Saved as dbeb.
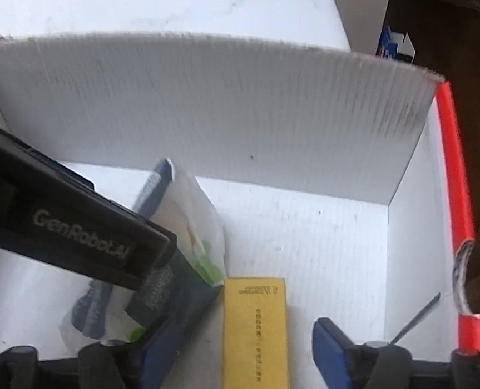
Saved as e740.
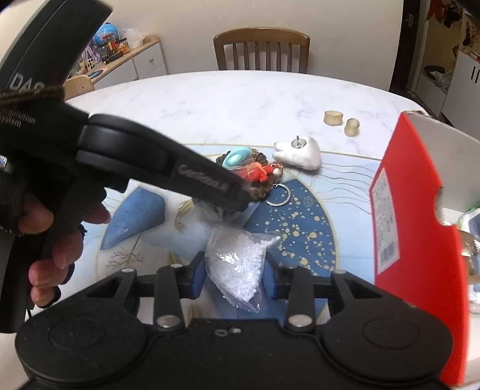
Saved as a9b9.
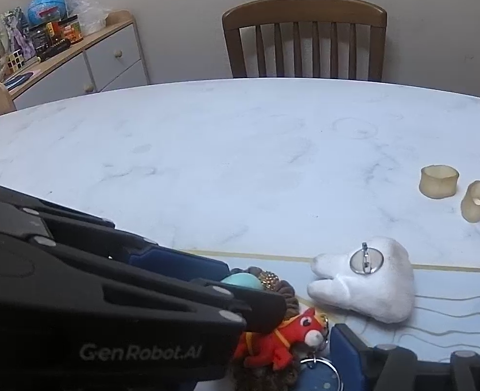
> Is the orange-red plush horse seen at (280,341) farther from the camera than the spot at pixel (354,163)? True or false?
False.
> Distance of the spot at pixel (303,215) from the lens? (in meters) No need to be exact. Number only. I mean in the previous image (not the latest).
0.22
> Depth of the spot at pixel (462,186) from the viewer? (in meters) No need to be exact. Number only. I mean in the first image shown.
0.14
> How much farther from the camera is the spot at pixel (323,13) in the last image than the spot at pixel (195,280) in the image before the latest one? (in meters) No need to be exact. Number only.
0.80
